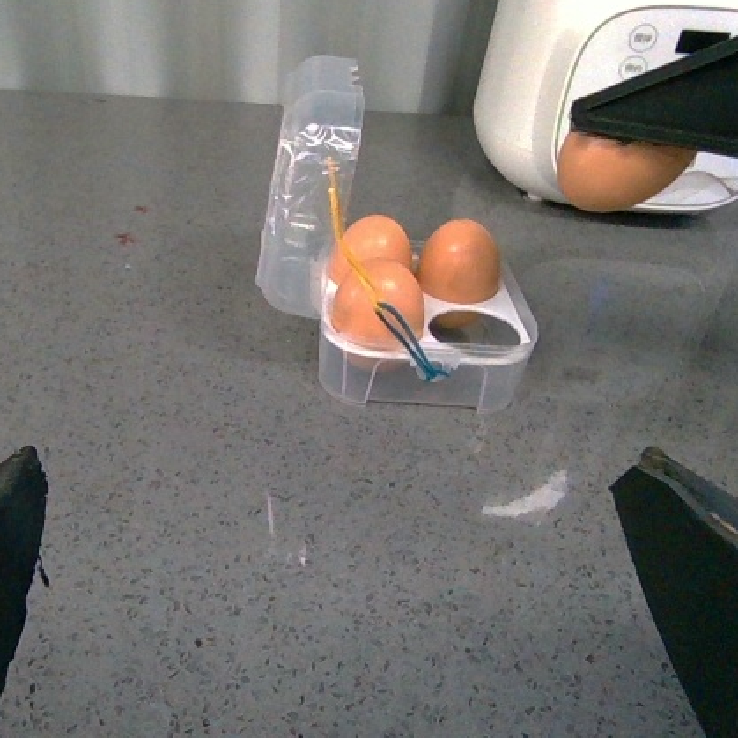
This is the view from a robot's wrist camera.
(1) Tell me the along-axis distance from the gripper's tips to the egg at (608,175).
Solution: around 14.6 centimeters
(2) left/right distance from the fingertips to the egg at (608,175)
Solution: right: 10.3 centimeters
